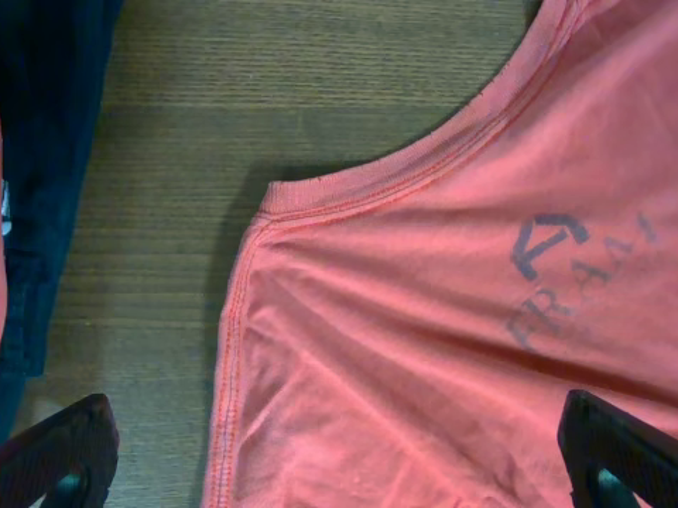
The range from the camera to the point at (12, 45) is 0.17 m.
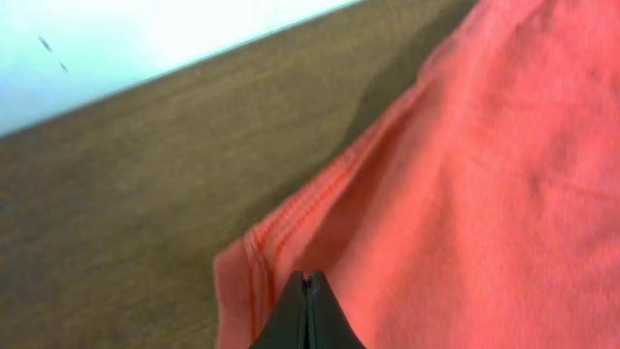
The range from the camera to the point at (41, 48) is 0.13 m.
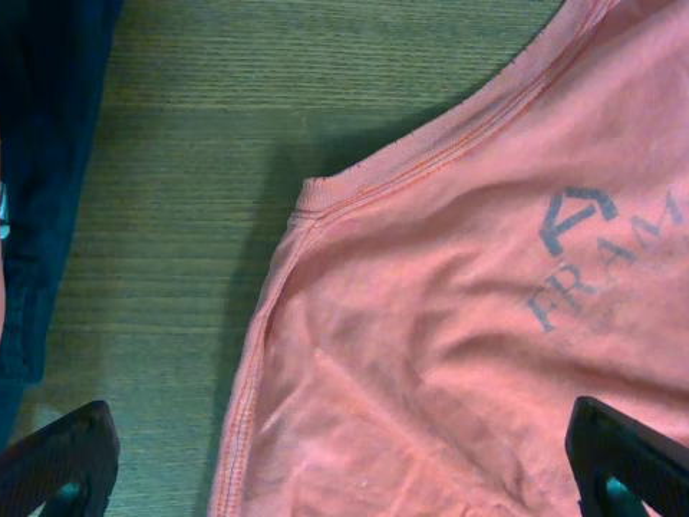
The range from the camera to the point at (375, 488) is 0.22 m.
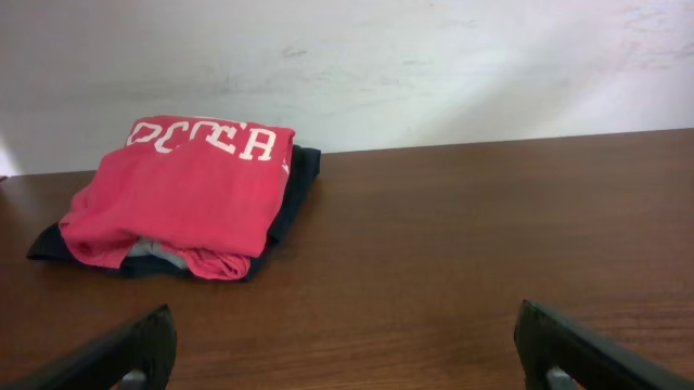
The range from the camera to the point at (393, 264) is 0.37 m.
